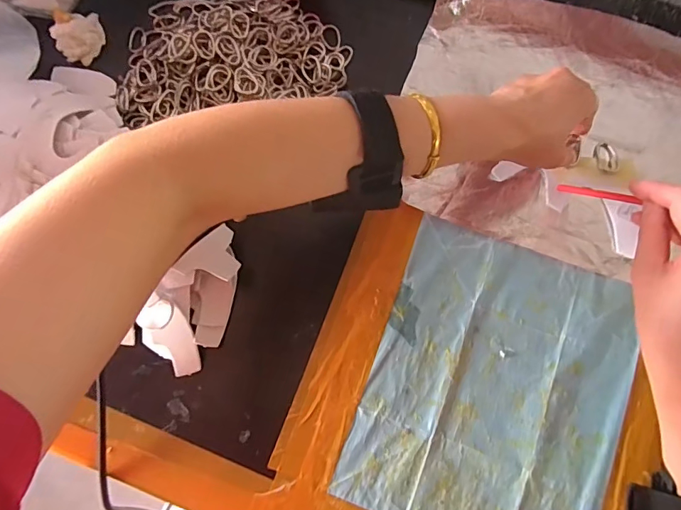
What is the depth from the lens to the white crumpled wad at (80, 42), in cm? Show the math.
Edges: (85, 15), (85, 67)
Real size parallel to the image plane ≈ 5.0 cm
Apparent size = 67 - 15 = 52 px
Focal length ≈ 440 px
Distance from the camera = focal length * real size / apparent size = 440 * 5.0 / 52 = 42.3 cm
